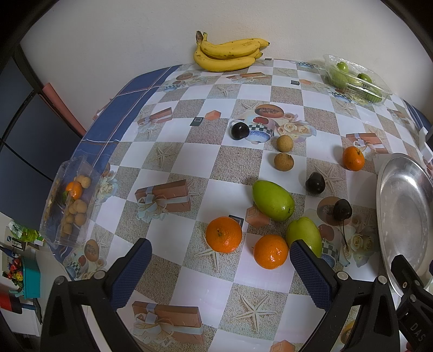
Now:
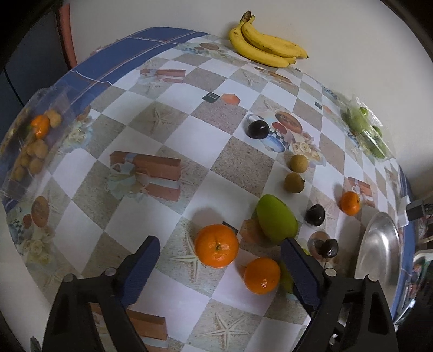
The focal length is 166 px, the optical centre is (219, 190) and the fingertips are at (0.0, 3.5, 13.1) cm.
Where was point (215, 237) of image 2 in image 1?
[215, 226]
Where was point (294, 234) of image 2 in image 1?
[293, 208]
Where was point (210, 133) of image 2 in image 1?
[203, 150]
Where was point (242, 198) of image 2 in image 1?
[241, 191]
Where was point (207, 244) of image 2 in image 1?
[212, 235]
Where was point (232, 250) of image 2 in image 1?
[232, 233]
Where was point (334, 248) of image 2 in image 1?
[346, 209]
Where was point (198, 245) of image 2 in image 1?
[207, 238]
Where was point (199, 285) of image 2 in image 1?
[221, 273]
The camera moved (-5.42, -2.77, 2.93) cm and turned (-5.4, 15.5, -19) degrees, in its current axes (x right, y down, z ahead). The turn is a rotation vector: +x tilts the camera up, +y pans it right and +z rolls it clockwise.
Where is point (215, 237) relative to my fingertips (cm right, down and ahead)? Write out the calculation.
Same point in image 1: (215, 226)
Lens distortion: small
With the camera's turn undone = (215, 226) rotated by (5.4, -15.5, 19) degrees = (160, 201)
Shift in x = 160 − 215 = -55 px
Pixels from centre = 160 − 219 = -59 px
Depth = (focal length × move right − pixels from centre × move ahead) / shift = (166 × (-5.42) − (-59) × 2.93) / (-55) = (-899.72 − (-172.87)) / (-55) = -726.85 / (-55) = 13.2 cm
Right of the camera = (x − centre x) × depth / focal length = (215 − 219) × 13.2 / 166 = -0.3 cm
Down from the camera = (y − centre y) × depth / focal length = (237 − 190) × 13.2 / 166 = 3.7 cm
From the fingertips = (right, down, depth) − fingertips = (-0.3, 3.7, 13.2) − (0.0, 3.5, 13.1) = (-0.3, 0.2, 0.1) cm
If I closed now, would that point be between the fingertips? yes
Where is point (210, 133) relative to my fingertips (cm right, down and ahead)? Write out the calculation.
Same point in image 1: (203, 150)
Lens distortion: small
With the camera's turn undone = (203, 150) rotated by (5.4, -15.5, 19) degrees = (173, 119)
Shift in x = 173 − 210 = -37 px
Pixels from centre = 173 − 219 = -46 px
Depth = (focal length × move right − pixels from centre × move ahead) / shift = (166 × (-5.42) − (-46) × 2.93) / (-37) = (-899.72 − (-134.78)) / (-37) = -764.94 / (-37) = 20.7 cm
Right of the camera ≈ -1.1 cm
Down from the camera ≈ -7.5 cm
From the fingertips = (right, down, depth) − fingertips = (-1.1, -7.5, 20.7) − (0.0, 3.5, 13.1) = (-1.1, -11.0, 7.6) cm
If I closed now, would that point be between the fingertips? no
